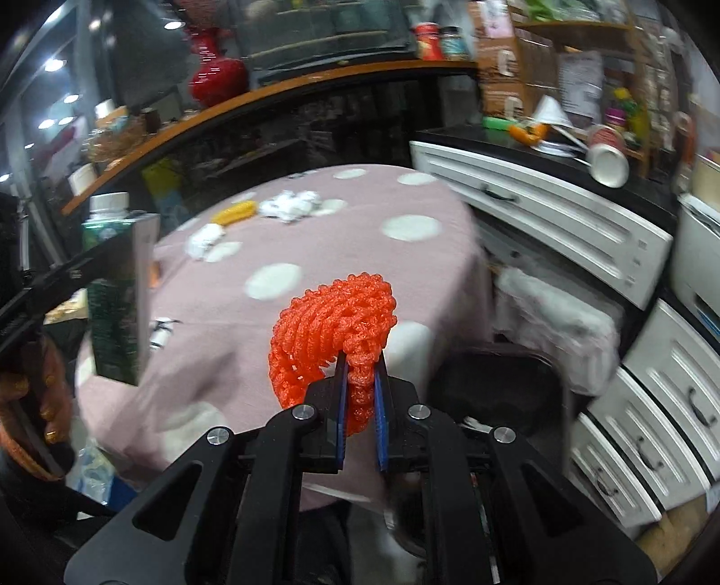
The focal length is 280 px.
Q: Need the farther of pixel (165, 464) and pixel (186, 303) from the camera.
A: Pixel (186, 303).
Q: Find the real distance, not the image one, between pixel (148, 424) and pixel (165, 464). I need it in centimetres.
A: 5.6 cm.
Q: Please estimate how far pixel (223, 152) lies from pixel (227, 168). I need it in centimetres.
A: 23.9 cm.
Q: Figure out whether pixel (545, 412) or pixel (568, 460) is nearer the camera.
A: Pixel (568, 460).
